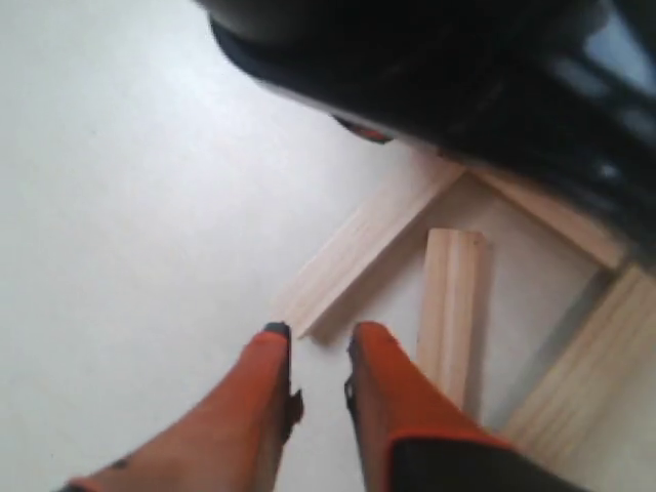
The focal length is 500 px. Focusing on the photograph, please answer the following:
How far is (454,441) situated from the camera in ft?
0.23

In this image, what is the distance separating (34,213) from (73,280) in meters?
0.04

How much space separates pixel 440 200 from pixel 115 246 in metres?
0.14

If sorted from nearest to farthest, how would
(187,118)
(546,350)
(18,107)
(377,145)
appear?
(546,350)
(377,145)
(187,118)
(18,107)

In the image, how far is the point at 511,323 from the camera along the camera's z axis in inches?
6.75

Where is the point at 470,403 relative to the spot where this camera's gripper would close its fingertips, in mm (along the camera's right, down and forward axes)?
(49, 28, 50)

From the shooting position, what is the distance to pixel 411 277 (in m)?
0.18

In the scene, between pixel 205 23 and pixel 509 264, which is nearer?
pixel 509 264

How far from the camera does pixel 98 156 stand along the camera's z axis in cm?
23.1

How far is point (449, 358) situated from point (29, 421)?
0.18m

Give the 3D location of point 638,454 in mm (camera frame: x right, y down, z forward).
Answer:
(95, 70, 155)

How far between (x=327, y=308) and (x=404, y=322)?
0.03 m

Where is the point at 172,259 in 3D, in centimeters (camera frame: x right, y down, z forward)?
(-6.4, 1.5, 21.2)

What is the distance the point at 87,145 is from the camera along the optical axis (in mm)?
234

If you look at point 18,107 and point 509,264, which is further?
point 18,107

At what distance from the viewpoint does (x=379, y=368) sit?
9.7cm

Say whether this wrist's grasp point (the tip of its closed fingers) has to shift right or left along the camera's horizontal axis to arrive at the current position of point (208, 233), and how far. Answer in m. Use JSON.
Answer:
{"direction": "left", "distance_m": 0.048}

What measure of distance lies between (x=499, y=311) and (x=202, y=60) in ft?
0.53

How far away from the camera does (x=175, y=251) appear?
212mm

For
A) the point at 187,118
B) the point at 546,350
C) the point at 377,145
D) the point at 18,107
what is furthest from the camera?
the point at 18,107

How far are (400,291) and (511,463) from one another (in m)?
0.12

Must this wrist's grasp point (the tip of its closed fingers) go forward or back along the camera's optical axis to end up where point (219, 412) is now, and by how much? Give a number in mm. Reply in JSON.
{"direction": "back", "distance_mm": 42}

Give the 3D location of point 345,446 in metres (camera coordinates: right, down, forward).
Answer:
(0.007, 0.078, 0.179)

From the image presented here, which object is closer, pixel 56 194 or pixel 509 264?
pixel 509 264

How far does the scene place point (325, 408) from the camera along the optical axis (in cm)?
18.3

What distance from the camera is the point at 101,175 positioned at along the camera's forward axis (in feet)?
0.75

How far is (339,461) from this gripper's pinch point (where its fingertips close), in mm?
78
